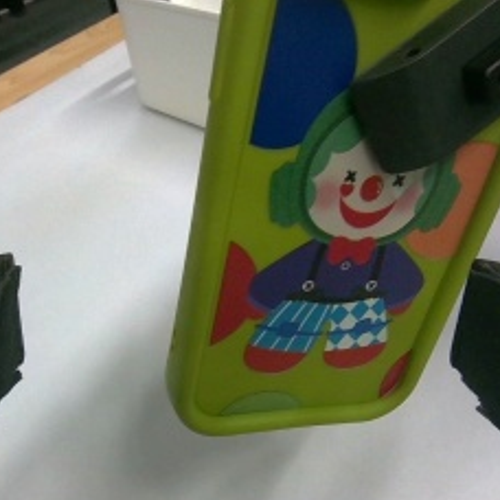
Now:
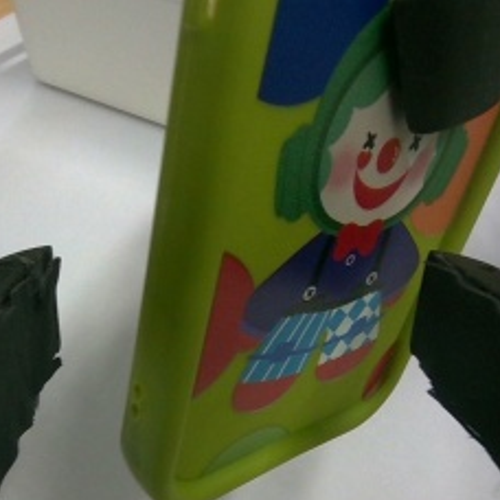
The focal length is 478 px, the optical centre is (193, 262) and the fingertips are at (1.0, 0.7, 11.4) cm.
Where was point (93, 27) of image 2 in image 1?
[196, 57]
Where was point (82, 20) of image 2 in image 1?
[187, 52]
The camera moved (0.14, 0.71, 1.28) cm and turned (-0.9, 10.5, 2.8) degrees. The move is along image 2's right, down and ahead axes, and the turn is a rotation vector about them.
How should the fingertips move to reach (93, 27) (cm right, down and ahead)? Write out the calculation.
In image 1: (196, 57)
Lens distortion: small
With the camera's turn undone = (196, 57) rotated by (0.9, -10.5, -2.8) degrees = (97, 47)
Parallax in y = 47 − 27 = 20 px
Pixels from centre = 47 − 262 = -215 px
Depth = (focal length × move down − pixels from centre × move ahead) / parallax = (478 × 0.71 − (-215) × 1.28) / 20 = (339.38 − (-275.2)) / 20 = 614.58 / 20 = 30.7 cm
Right of the camera = (x − centre x) × depth / focal length = (93 − 193) × 30.7 / 478 = -6.4 cm
Down from the camera = (y − centre y) × depth / focal length = (27 − 262) × 30.7 / 478 = -15.1 cm
Offset = (right, down, depth) − fingertips = (-6.4, -15.1, 30.7) − (1.0, 0.7, 11.4) = (-7.4, -15.8, 19.3) cm
Between the fingers? no
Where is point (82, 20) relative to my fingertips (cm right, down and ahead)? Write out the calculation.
In image 1: (187, 52)
Lens distortion: small
With the camera's turn undone = (187, 52) rotated by (0.9, -10.5, -2.8) degrees = (87, 41)
Parallax in y = 41 − 20 = 21 px
Pixels from centre = 41 − 262 = -221 px
Depth = (focal length × move down − pixels from centre × move ahead) / parallax = (478 × 0.71 − (-221) × 1.28) / 21 = (339.38 − (-282.88)) / 21 = 622.26 / 21 = 29.6 cm
Right of the camera = (x − centre x) × depth / focal length = (82 − 193) × 29.6 / 478 = -6.9 cm
Down from the camera = (y − centre y) × depth / focal length = (20 − 262) × 29.6 / 478 = -15.0 cm
Offset = (right, down, depth) − fingertips = (-6.9, -15.0, 29.6) − (1.0, 0.7, 11.4) = (-7.9, -15.7, 18.2) cm
Between the fingers? no
